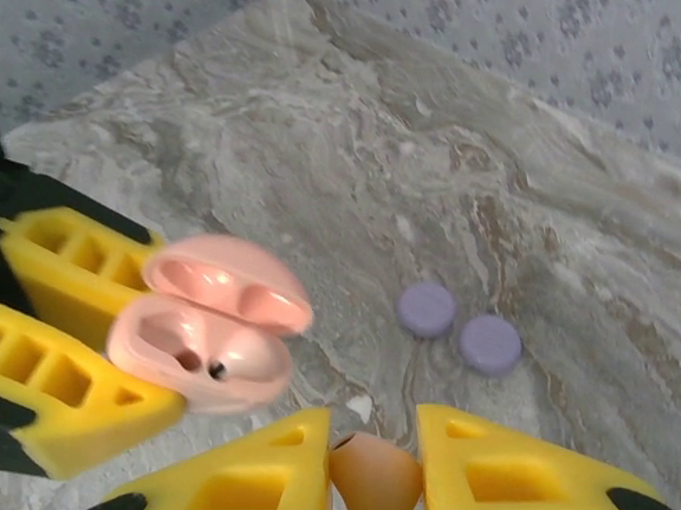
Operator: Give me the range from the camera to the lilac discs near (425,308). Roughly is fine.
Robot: ~449 millimetres
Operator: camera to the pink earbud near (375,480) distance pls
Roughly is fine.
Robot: ~87 millimetres
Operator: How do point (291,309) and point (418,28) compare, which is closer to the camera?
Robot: Point (291,309)
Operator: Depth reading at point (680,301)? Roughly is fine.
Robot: ~457 millimetres
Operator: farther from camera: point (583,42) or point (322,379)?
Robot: Point (583,42)
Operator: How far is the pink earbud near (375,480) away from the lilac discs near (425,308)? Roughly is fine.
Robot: ~368 millimetres
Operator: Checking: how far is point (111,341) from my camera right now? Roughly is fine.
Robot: ~141 millimetres
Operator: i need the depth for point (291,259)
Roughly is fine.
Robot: ~508 millimetres
